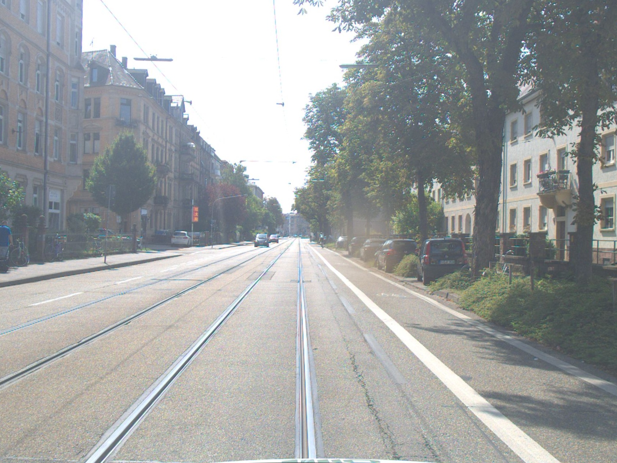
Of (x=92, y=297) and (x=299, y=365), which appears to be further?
(x=92, y=297)

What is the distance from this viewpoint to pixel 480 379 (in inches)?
276

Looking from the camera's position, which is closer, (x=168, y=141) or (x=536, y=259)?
(x=536, y=259)

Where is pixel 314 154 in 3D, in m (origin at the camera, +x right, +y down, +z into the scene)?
(0.51, -6.88, 58.08)

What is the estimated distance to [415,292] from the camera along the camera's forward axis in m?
18.4

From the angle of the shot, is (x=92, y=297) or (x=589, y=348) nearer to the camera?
(x=589, y=348)

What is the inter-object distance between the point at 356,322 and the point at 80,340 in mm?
4771

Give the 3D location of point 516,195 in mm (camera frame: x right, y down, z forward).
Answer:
(14466, -2349, 43449)

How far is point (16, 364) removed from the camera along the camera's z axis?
23.6 feet

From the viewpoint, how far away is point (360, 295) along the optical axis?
1644 centimetres

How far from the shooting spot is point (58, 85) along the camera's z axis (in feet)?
143

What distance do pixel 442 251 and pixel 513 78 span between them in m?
6.94

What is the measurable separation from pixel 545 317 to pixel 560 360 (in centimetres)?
206

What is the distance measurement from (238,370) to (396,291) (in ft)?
37.8

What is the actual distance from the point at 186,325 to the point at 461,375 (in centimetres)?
498

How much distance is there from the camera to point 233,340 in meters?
9.15

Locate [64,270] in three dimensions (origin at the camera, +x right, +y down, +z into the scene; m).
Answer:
(-9.02, 1.38, 22.90)

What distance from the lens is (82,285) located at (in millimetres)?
17962

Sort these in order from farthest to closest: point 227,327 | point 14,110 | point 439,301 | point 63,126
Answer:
point 63,126 → point 14,110 → point 439,301 → point 227,327

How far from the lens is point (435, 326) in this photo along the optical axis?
11.2 meters

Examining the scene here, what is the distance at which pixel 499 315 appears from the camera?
1216 centimetres

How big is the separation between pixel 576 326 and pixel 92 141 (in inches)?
2425

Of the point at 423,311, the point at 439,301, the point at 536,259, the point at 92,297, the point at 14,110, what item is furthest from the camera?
the point at 14,110
